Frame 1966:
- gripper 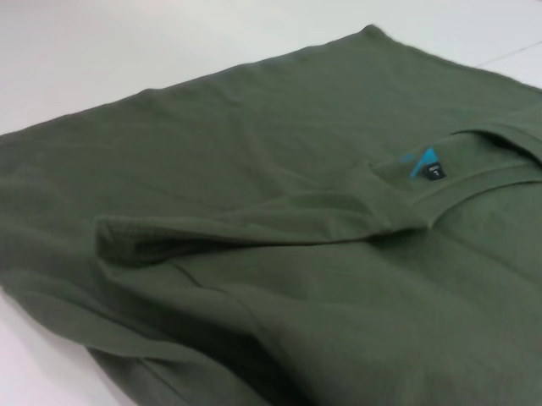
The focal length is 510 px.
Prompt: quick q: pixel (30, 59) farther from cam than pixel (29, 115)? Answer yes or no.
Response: yes

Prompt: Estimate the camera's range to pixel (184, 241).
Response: 325 millimetres

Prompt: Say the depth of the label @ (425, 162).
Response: 407 millimetres

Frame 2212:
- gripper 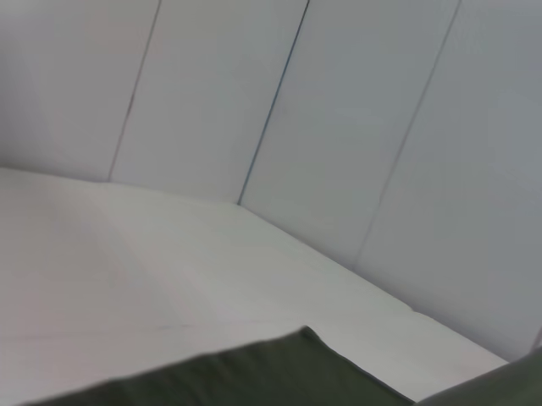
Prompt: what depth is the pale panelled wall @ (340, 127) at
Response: 1241 millimetres

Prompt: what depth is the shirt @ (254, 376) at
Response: 542 millimetres

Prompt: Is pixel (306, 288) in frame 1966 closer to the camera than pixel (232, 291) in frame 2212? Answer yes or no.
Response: yes

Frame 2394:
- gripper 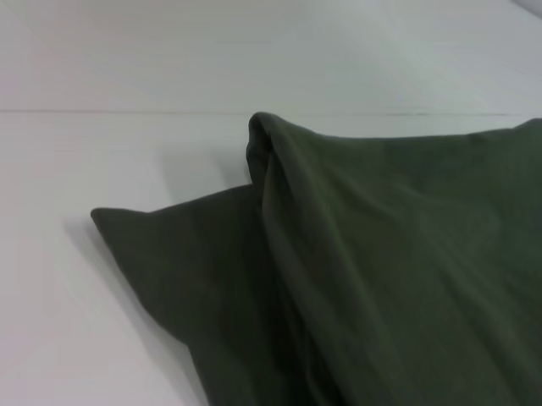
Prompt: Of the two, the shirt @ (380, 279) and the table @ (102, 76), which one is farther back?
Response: the table

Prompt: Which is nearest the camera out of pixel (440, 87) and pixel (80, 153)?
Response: pixel (80, 153)

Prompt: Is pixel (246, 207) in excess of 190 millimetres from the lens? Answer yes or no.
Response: yes

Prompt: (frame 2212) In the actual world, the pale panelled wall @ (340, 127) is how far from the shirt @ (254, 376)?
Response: 813 millimetres

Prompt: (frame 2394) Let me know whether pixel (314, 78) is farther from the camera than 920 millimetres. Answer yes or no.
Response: no

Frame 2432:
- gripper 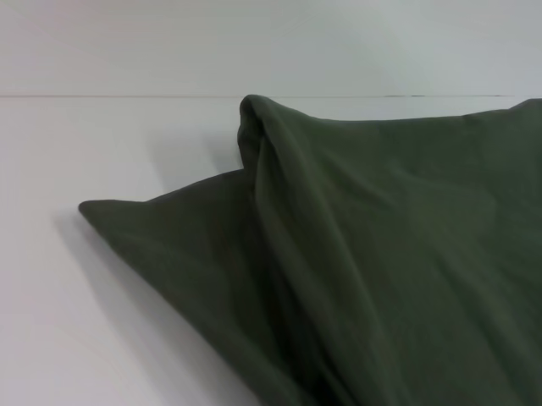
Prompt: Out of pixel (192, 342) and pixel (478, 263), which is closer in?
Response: pixel (192, 342)

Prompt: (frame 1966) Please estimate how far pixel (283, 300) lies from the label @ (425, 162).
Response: 198 millimetres

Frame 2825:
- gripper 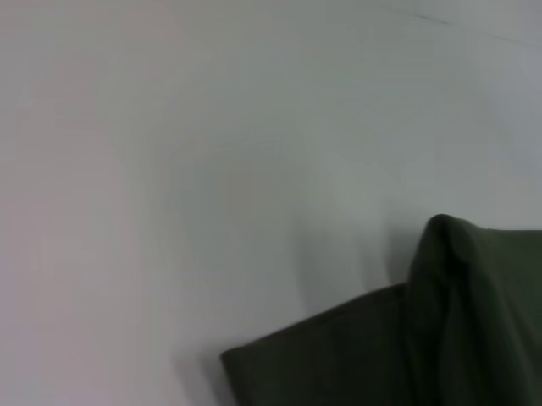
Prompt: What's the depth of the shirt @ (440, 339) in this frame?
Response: 225 millimetres

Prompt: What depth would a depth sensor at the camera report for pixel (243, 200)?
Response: 257 millimetres

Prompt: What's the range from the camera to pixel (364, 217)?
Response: 290 millimetres

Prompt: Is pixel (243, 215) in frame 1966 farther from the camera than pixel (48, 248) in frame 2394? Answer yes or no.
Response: yes

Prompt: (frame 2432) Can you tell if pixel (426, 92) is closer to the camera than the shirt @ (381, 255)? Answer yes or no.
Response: no

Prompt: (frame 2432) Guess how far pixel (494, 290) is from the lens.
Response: 309 millimetres

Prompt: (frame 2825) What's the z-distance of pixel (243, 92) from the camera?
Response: 307 millimetres

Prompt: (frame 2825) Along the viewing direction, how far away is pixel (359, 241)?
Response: 277 millimetres

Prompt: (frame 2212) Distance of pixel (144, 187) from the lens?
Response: 1192 millimetres

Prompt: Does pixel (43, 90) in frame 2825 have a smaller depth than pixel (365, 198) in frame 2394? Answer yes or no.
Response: yes

